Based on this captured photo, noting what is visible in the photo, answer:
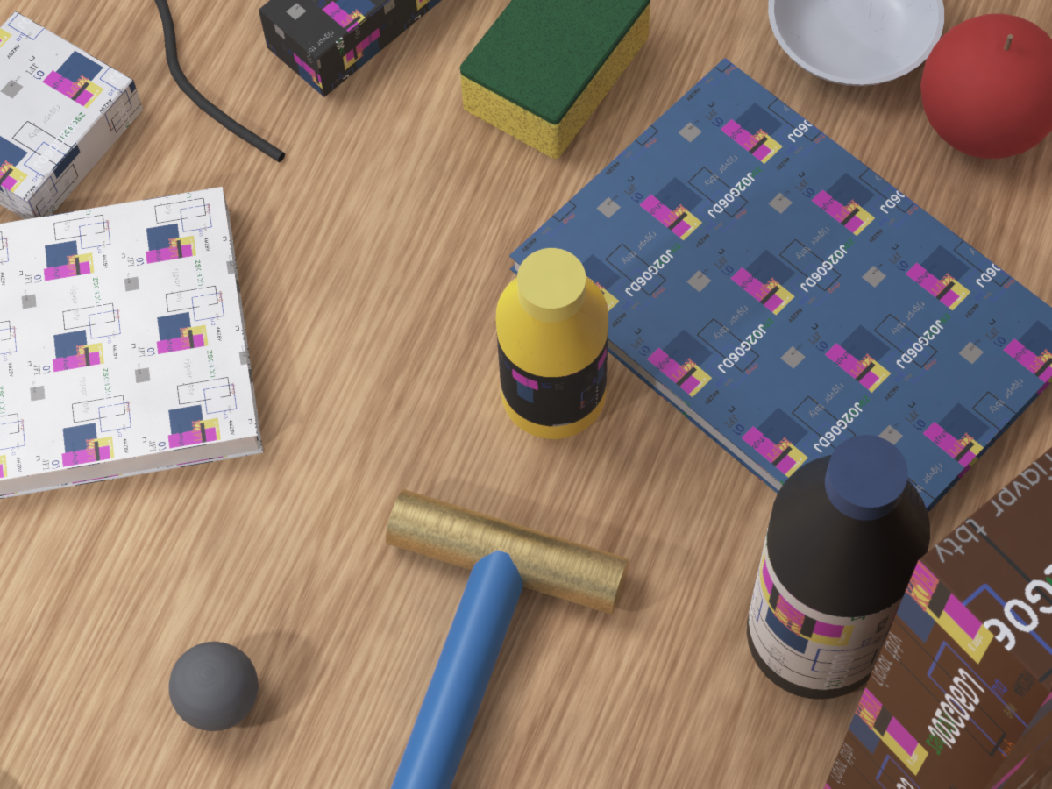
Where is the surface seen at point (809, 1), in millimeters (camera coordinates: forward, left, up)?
(1116, -149, 207)

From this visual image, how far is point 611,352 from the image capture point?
1.036 meters

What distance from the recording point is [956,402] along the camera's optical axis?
1.006m

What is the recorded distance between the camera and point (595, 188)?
3.478ft

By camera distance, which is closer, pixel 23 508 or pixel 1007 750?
pixel 1007 750

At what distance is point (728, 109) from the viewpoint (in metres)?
1.078

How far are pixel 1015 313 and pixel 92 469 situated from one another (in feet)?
1.473

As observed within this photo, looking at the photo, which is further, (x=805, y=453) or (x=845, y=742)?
(x=805, y=453)

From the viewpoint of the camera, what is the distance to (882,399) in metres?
1.007

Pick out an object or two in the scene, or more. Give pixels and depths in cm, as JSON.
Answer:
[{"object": "hammer", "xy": [484, 614], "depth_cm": 95.4}, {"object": "bottle", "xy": [552, 345], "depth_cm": 93.9}]

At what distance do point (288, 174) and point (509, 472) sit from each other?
0.202 metres

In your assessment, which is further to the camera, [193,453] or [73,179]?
[73,179]

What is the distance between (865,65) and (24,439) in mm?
467

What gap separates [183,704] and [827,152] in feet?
1.376

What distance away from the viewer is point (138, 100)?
1092mm

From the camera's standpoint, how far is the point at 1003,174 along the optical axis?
1.075 metres

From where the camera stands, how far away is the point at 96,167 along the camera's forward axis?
3.570 ft

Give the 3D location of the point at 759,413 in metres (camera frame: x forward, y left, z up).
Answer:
(1.006, -0.111, -0.009)
